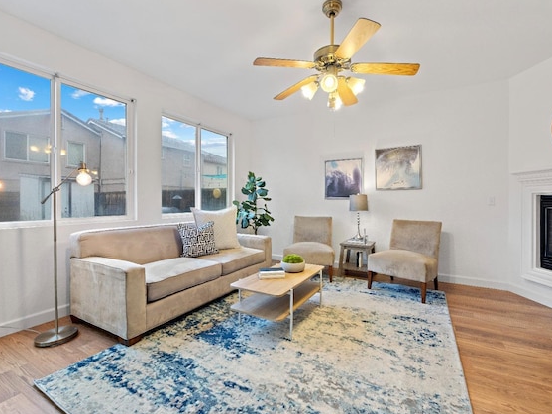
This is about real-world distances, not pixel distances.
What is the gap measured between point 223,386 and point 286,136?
4.03 metres

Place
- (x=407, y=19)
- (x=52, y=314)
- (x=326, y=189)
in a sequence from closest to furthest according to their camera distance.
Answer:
(x=407, y=19), (x=52, y=314), (x=326, y=189)

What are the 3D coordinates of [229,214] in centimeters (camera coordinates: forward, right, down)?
(371, -63, 10)

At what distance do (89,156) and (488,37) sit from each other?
4.14m

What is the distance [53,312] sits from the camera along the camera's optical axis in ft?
8.73

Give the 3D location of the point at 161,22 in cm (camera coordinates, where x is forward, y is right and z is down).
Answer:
(238, -99, -160)

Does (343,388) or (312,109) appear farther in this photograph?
(312,109)

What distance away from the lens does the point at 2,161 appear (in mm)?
2457

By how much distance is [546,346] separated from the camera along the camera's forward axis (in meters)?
1.99

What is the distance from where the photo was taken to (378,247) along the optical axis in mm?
4018

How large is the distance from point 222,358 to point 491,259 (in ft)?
11.3

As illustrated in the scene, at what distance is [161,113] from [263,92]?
4.60 ft

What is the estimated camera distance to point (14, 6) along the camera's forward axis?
89.0 inches

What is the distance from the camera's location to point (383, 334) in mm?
2200

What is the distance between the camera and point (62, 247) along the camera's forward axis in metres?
2.70

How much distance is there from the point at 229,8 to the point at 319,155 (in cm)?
272

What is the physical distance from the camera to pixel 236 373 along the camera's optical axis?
1.74 metres

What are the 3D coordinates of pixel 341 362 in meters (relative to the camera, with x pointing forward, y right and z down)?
(1.83, 0.46, 1.07)

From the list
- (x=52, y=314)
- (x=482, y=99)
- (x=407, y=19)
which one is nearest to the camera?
(x=407, y=19)

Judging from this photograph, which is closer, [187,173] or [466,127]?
[466,127]

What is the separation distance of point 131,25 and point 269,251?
288 cm

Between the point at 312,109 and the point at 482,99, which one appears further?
the point at 312,109

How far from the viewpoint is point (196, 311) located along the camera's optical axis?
275 centimetres
